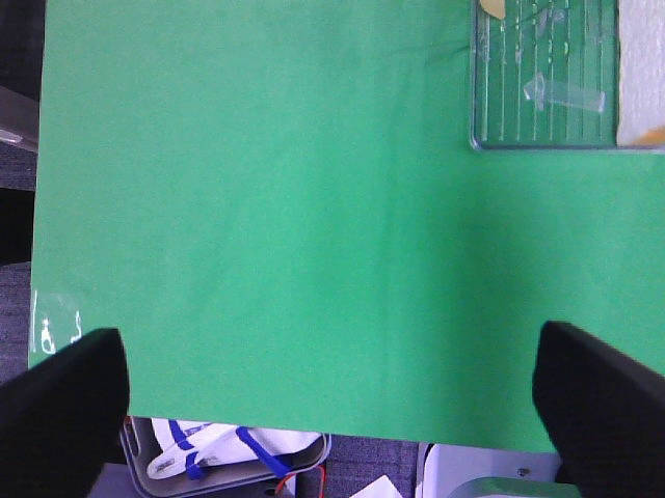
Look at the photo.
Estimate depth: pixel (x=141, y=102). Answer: Approximately 40.2 cm.
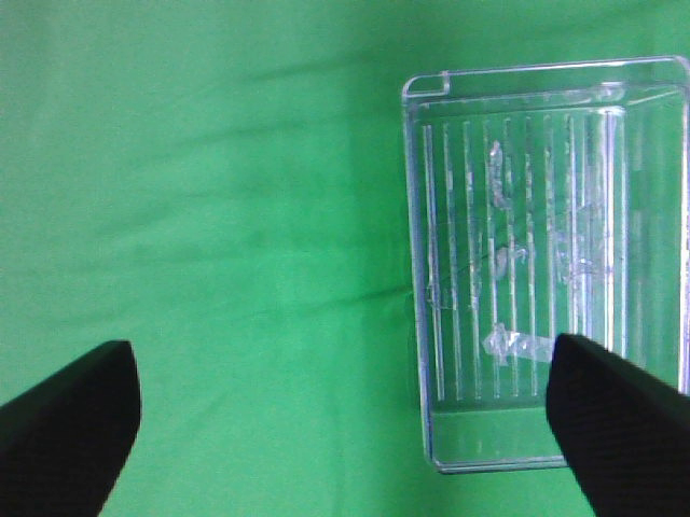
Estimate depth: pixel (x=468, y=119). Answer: Approximately 29.5 cm.
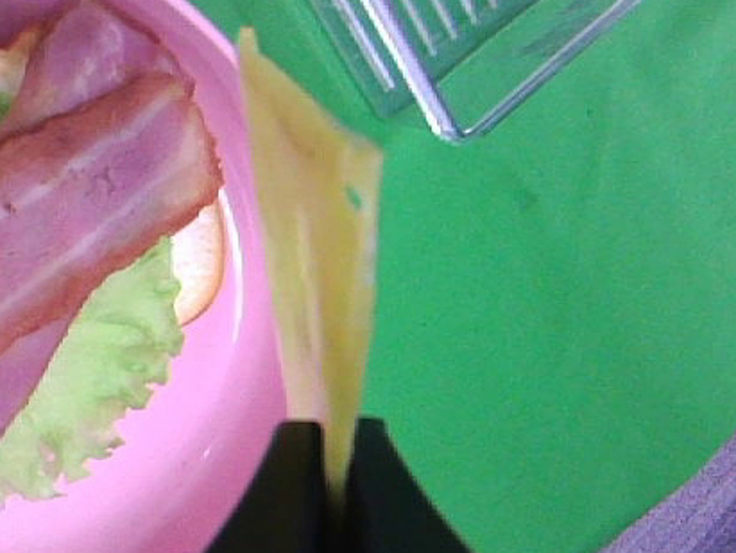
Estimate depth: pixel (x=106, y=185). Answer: Approximately 23.2 cm.
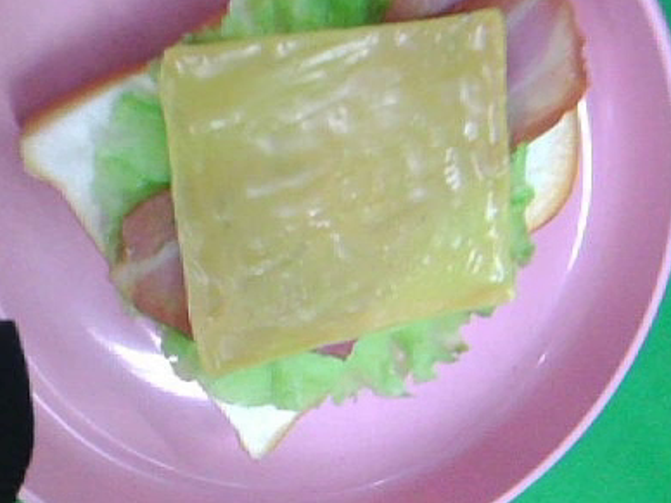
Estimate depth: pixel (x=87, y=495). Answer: Approximately 24.2 cm.
